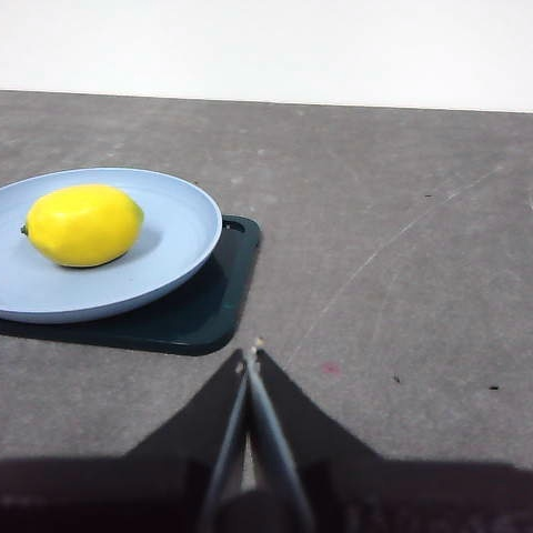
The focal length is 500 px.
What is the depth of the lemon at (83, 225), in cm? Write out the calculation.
Physical span ≈ 7.4 cm
Edge pixels: (26, 225), (140, 225)
Apparent span = 140 - 26 = 114 px
Distance from the camera = focal length × physical span / apparent span = 500 × 7.4 / 114 = 32.5 cm
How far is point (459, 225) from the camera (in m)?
0.43
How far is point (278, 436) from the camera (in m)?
0.09
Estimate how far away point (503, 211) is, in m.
0.46
